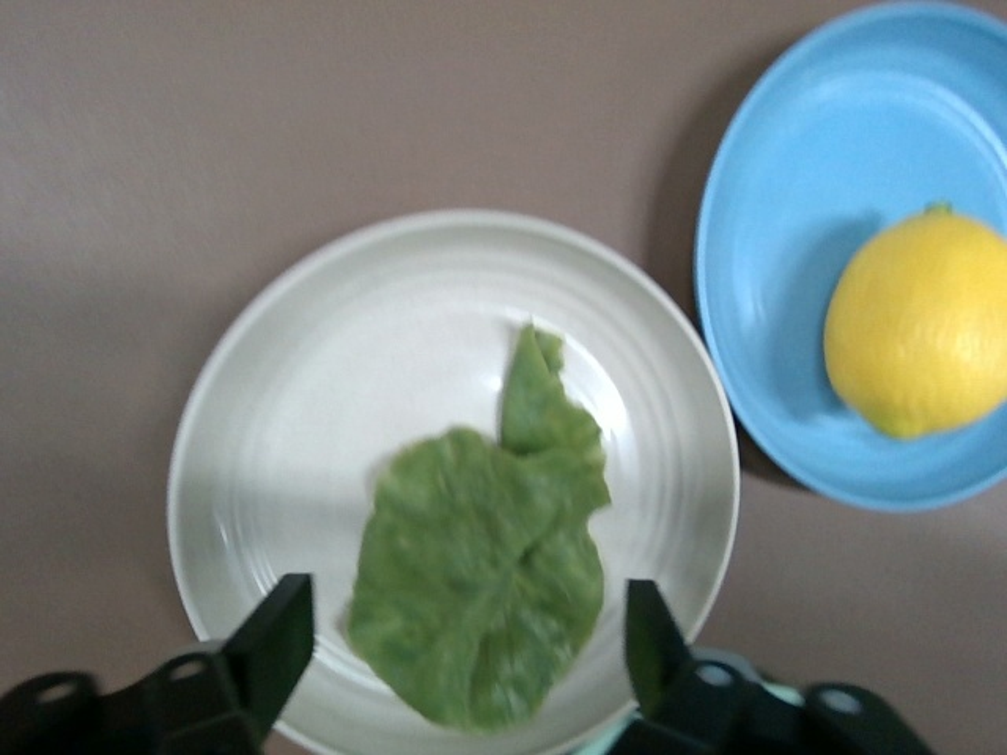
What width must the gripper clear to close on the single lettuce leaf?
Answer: 0.115m or so.
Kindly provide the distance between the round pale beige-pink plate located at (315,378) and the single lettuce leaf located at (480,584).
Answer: Around 0.094m, point to point.
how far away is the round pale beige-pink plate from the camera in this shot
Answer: 0.207m from the camera.
